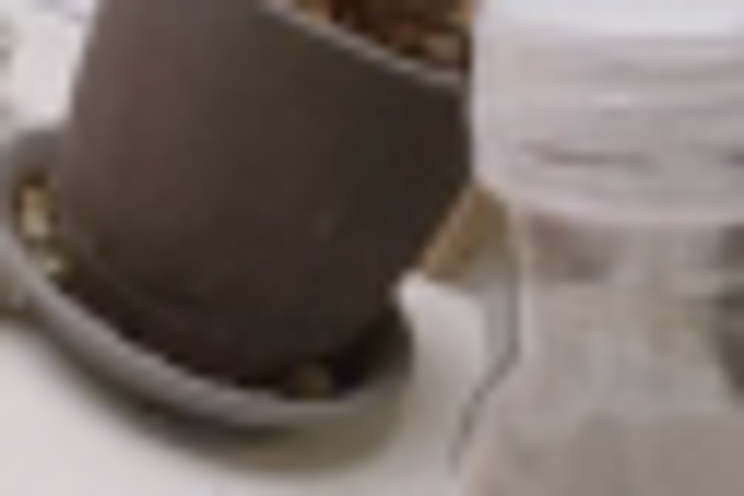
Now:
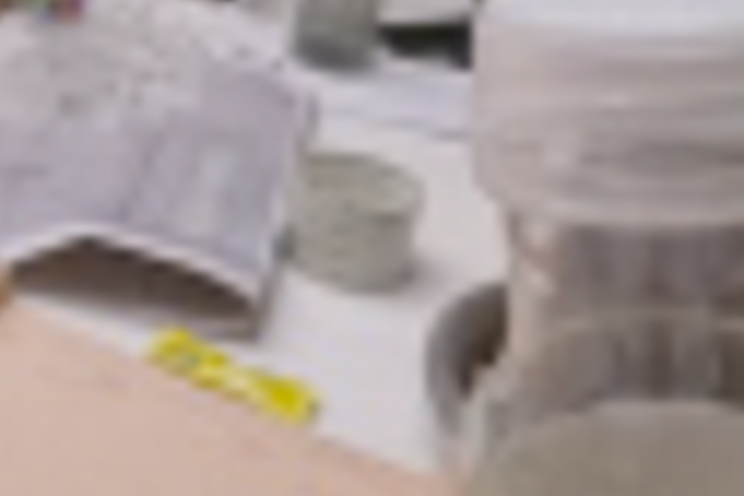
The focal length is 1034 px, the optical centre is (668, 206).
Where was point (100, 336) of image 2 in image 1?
out of view
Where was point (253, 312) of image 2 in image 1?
out of view
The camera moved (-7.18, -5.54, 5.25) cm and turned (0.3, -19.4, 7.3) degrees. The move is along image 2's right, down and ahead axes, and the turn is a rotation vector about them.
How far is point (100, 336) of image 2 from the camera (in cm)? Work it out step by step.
In image 1: out of view, so can't triangulate
Depth by eye ≈ 46.5 cm
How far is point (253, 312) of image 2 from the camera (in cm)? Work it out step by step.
In image 1: out of view, so can't triangulate
Depth by eye ≈ 53.4 cm
